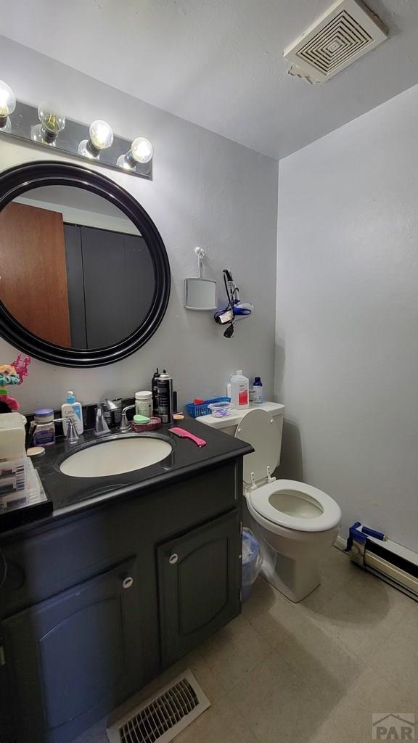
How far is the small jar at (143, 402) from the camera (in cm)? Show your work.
Edges: (145, 390), (146, 417)
Physical size ≈ 11.6 cm
Size in the image = sqrt((146 - 145)^2 + (417 - 390)^2) = 27 px
Focal length ≈ 310 px
Distance = focal length * physical size / size in the image = 310 * 11.6 / 27 = 133.2 cm
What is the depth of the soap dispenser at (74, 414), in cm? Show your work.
Edges: (73, 392), (76, 433)
Physical size ≈ 15.8 cm
Size in the image = sqrt((76 - 73)^2 + (433 - 392)^2) = 41 px
Distance = focal length * physical size / size in the image = 310 * 15.8 / 41 = 119.5 cm
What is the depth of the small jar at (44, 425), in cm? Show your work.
Edges: (44, 408), (44, 446)
Physical size ≈ 13.9 cm
Size in the image = 446 - 408 = 38 px
Distance = focal length * physical size / size in the image = 310 * 13.9 / 38 = 113.4 cm
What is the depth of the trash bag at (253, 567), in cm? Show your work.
Edges: (246, 527), (245, 598)
Physical size ≈ 32.6 cm
Size in the image = sqrt((246 - 245)^2 + (598 - 527)^2) = 71 px
Distance = focal length * physical size / size in the image = 310 * 32.6 / 71 = 142.3 cm
